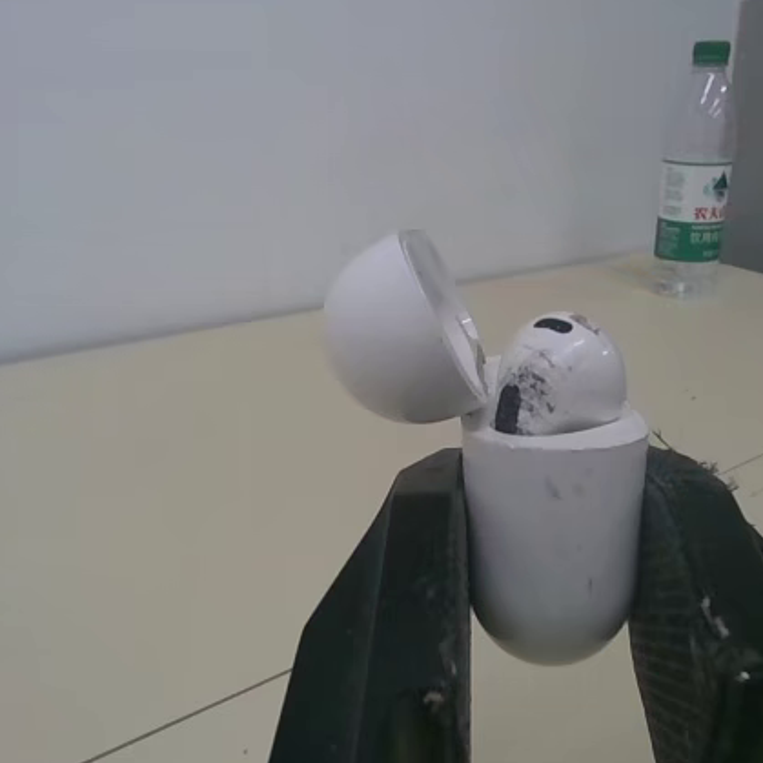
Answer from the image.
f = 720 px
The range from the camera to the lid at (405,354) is 2.9 inches.
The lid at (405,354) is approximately 0.6 inches in width.
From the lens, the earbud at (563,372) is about 2.9 inches away.
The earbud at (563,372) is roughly 0.5 inches across.
